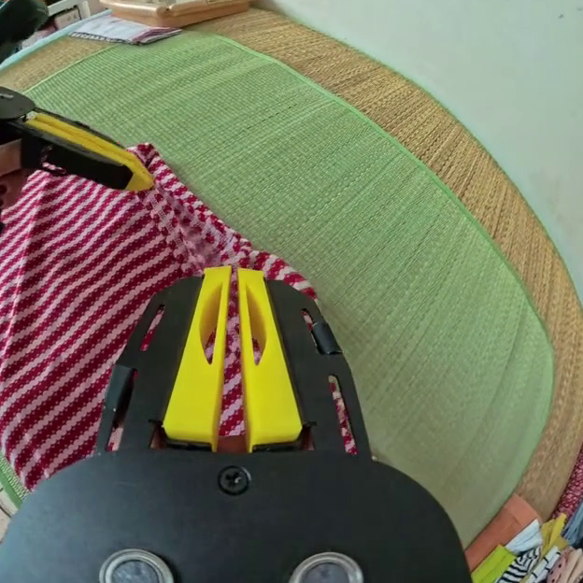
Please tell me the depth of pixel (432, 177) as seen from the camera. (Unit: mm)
around 460mm
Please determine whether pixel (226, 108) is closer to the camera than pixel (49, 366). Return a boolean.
false
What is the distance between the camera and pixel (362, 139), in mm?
around 445mm
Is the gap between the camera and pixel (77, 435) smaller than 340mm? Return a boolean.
true
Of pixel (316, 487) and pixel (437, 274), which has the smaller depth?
pixel (316, 487)
